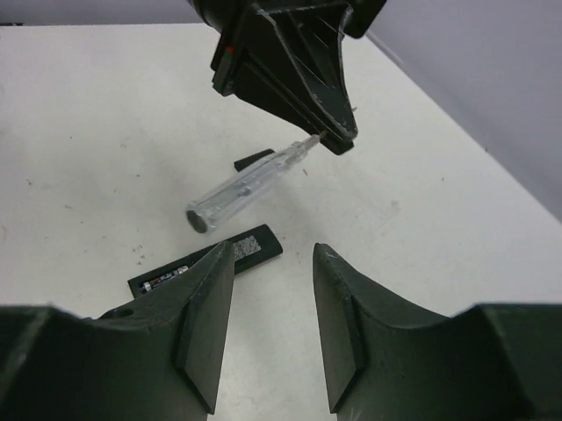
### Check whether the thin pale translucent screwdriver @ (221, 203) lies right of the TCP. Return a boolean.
False

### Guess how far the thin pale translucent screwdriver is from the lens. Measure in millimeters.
124 millimetres

